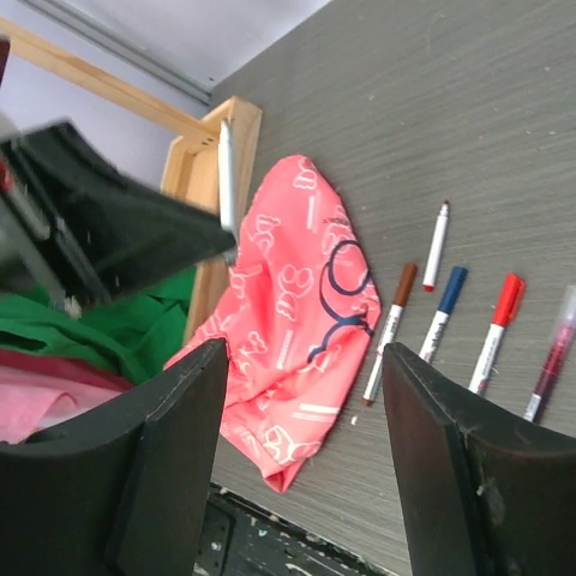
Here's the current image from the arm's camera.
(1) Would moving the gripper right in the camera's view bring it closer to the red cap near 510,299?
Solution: yes
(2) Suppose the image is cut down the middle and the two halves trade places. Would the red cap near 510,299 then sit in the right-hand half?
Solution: no
